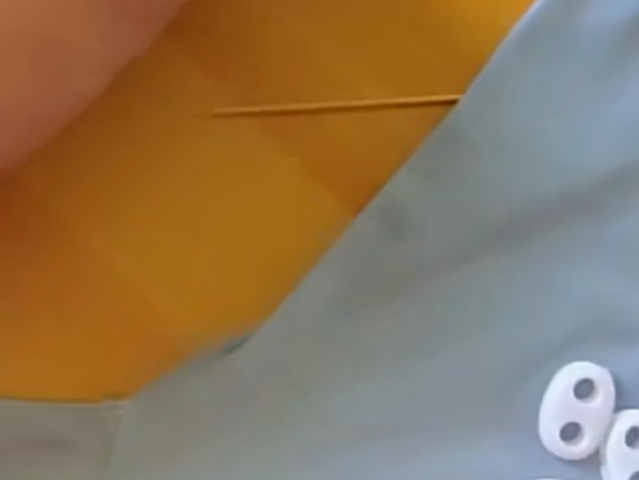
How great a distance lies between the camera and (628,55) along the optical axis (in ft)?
0.638

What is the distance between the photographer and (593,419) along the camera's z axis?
0.618 feet

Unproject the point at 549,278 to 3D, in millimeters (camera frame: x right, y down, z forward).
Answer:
(52, 9, 193)

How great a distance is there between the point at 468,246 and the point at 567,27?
5.3 centimetres

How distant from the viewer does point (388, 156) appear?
7.42 inches

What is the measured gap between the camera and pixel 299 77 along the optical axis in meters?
0.191

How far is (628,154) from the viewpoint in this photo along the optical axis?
0.639 ft

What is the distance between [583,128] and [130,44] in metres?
0.102

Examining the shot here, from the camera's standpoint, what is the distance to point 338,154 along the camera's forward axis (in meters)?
0.189

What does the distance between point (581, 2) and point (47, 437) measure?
15.0cm

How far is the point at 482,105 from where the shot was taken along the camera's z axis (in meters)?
0.190

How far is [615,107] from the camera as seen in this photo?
195 mm

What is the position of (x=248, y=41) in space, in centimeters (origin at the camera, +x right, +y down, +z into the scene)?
(-1.5, -4.3, 19.1)

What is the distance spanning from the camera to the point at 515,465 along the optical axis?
0.191 m

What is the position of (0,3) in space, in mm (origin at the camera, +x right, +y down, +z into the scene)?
(-47, -35, 132)
